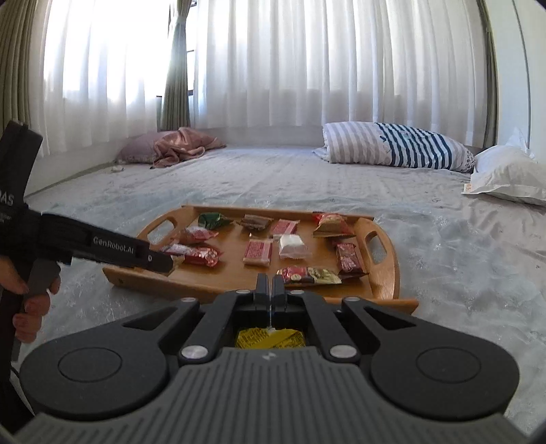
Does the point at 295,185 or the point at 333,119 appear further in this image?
the point at 333,119

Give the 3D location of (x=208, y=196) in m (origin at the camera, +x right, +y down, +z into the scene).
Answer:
(-0.155, -0.053, 0.617)

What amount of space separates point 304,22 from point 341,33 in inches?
10.38

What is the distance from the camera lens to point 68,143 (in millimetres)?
876

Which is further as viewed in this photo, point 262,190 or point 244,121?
point 244,121

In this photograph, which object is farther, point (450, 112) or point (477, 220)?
point (450, 112)

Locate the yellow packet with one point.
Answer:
(270, 338)

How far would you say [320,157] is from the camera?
126.0 cm

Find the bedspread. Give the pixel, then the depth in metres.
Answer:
(460,260), 0.319 metres

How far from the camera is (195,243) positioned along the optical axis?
36.4 cm

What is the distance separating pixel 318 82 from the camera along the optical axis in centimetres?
148.5

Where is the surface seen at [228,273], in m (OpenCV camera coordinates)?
(-0.054, 0.070, 0.313)

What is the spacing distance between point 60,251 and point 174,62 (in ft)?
5.92

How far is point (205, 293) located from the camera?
0.824ft

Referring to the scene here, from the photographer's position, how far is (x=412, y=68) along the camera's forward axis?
1.29 m

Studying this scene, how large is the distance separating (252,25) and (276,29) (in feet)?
0.58

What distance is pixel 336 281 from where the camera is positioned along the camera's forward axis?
0.28m

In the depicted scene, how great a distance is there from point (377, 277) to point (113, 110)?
1453 millimetres

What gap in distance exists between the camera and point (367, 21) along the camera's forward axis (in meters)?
1.22
